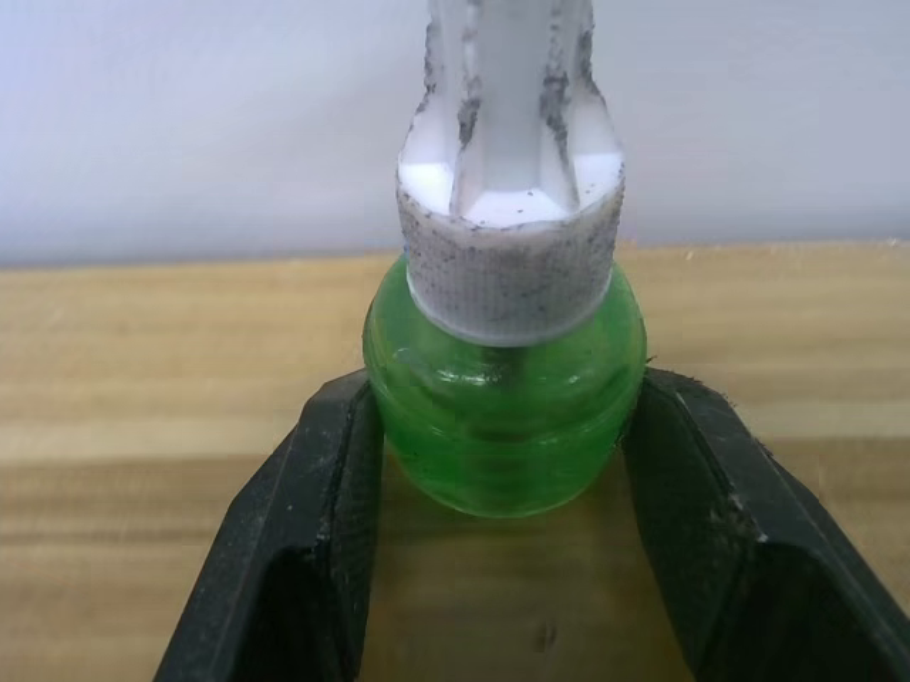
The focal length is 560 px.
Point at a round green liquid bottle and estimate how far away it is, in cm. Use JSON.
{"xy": [501, 432], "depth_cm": 7.0}
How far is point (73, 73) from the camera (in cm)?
12.8
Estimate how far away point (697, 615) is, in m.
0.066
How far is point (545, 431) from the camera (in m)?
0.070
